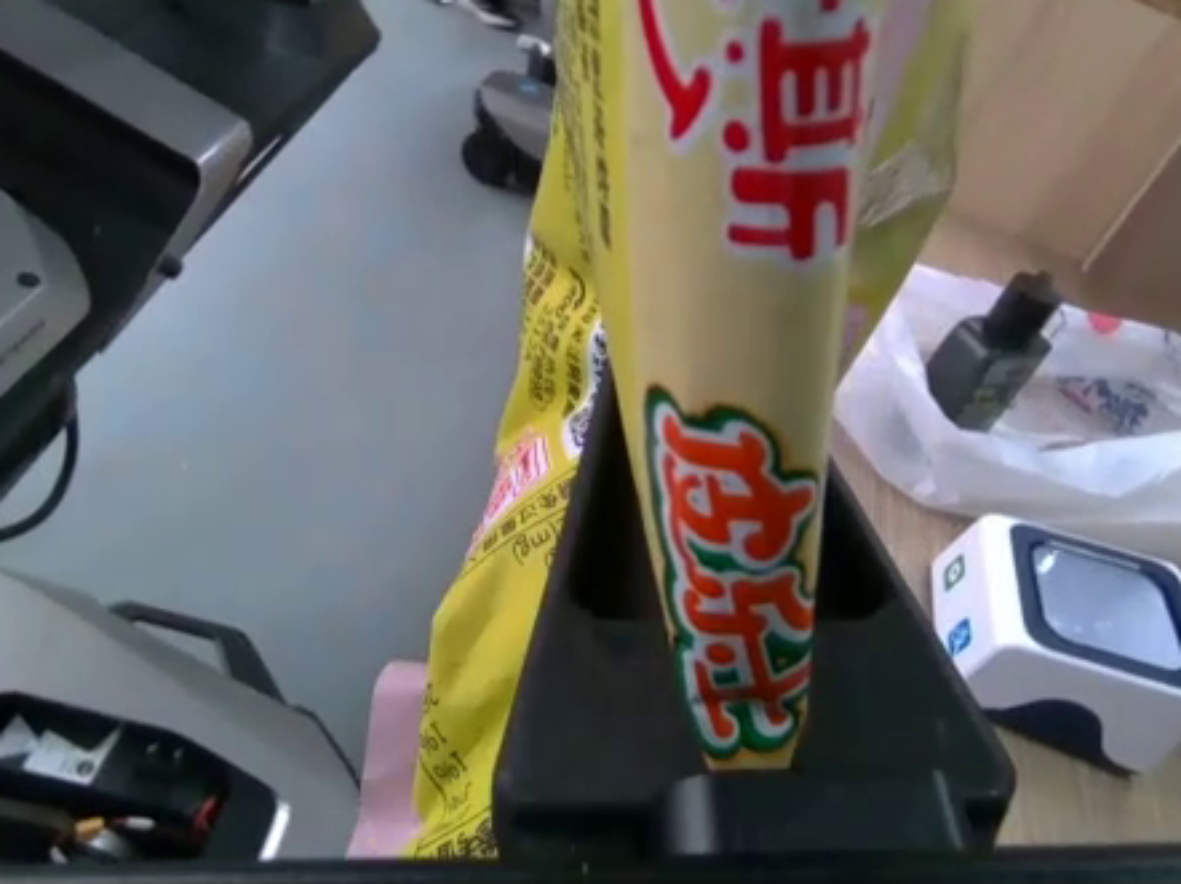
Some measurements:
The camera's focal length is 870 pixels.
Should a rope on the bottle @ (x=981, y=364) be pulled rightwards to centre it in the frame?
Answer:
no
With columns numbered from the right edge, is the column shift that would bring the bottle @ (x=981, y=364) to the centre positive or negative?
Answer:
positive
